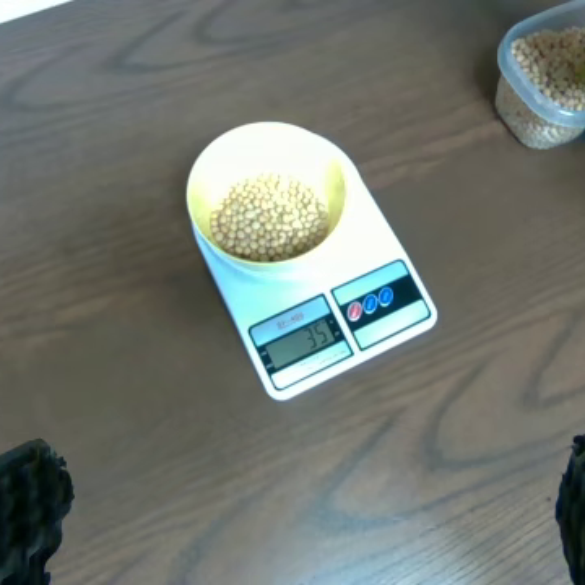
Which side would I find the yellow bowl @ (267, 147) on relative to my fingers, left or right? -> left
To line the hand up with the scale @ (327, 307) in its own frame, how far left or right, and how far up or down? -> 0.7cm right, then 12.5cm down
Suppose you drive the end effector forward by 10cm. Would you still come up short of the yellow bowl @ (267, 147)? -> yes
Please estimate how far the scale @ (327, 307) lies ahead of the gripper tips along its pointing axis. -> 30.4cm
